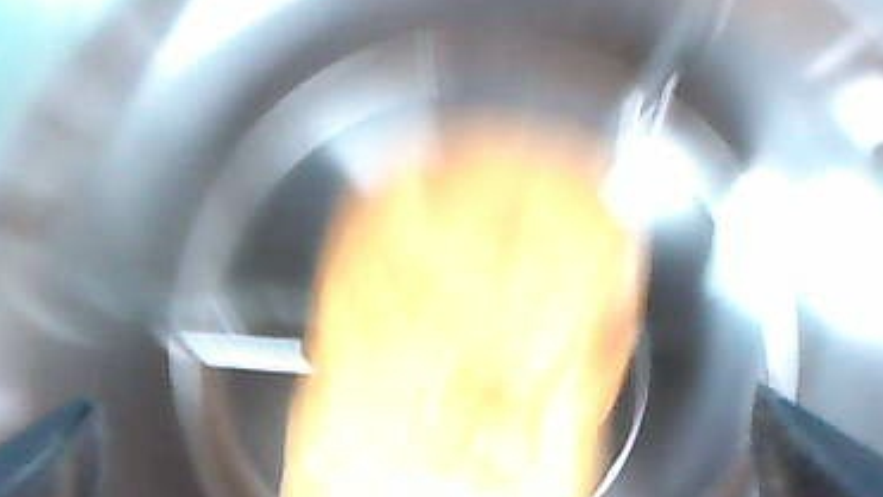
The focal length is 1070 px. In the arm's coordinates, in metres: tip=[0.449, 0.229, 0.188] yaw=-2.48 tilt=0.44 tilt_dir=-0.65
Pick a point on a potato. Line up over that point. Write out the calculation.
Potato: pixel (479, 296)
Going straight down, the gripper lands at: (454, 397)
Offset right in the image ~ 0.003 m
Offset up in the image ~ 0.014 m
Image right, in the arm's axes = (cos(yaw), sin(yaw)) = (cos(-2.48), sin(-2.48)) = (-0.789, -0.614)
Image up, in the arm's axes = (-sin(yaw), cos(yaw)) = (0.614, -0.789)
Move = offset right * image right + offset up * image up = 0.003 * (-0.789, -0.614) + 0.014 * (0.614, -0.789) = (0.006, -0.013) m
Target = tip + move = (0.449, 0.229) + (0.006, -0.013) = (0.455, 0.216) m
Distance to move = sqrt(0.006**2 + (-0.013)**2) = 0.014 m
Lined up to begin with (within 0.02 m)? 0.014 < 0.02, so yes
